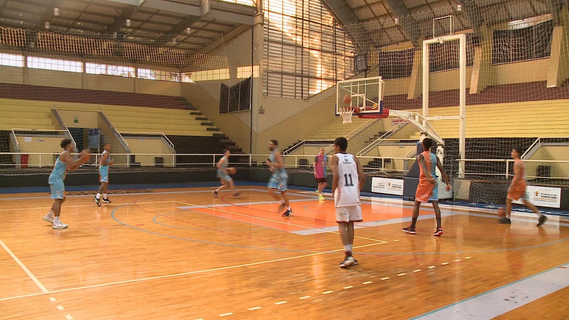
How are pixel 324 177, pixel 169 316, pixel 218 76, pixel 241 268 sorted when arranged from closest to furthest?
pixel 169 316 < pixel 241 268 < pixel 324 177 < pixel 218 76

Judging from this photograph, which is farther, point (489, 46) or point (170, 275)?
point (489, 46)

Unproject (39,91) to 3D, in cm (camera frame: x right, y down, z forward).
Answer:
(-1337, -372, 2392)

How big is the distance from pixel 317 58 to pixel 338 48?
148 cm

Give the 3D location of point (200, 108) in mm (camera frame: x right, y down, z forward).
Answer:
(-5158, -3127, 26844)

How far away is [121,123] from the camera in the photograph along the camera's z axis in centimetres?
2316

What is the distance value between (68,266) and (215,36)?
20387mm

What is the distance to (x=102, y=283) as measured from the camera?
197 inches

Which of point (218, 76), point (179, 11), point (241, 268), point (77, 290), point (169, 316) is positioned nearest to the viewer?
point (169, 316)

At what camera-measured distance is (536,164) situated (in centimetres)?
1625

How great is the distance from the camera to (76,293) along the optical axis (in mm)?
4621

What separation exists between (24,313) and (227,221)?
5.91 m

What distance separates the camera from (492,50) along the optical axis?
22.1 metres

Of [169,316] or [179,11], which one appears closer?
[169,316]

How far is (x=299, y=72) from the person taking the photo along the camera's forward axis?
79.6 feet

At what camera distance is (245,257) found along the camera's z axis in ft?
21.1

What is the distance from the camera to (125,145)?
20.3 m

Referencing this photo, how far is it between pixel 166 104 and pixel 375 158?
1353cm

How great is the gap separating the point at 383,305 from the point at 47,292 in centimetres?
352

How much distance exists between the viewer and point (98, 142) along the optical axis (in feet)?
71.8

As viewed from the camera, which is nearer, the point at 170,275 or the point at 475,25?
the point at 170,275

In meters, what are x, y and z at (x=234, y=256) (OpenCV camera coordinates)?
(-0.74, 1.43, 6.48)

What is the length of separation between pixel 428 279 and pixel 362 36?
21378 mm
